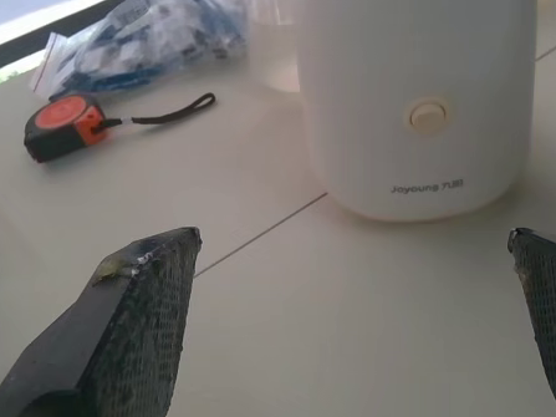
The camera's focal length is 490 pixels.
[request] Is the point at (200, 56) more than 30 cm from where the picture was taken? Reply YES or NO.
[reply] YES.
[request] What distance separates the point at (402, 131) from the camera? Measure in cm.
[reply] 23.7 cm.
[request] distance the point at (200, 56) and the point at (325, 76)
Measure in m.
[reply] 0.272 m.
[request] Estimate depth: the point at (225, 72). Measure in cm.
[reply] 46.1 cm.
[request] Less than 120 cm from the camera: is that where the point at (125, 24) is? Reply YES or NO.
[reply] YES.
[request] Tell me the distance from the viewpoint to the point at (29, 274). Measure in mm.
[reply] 346 mm.
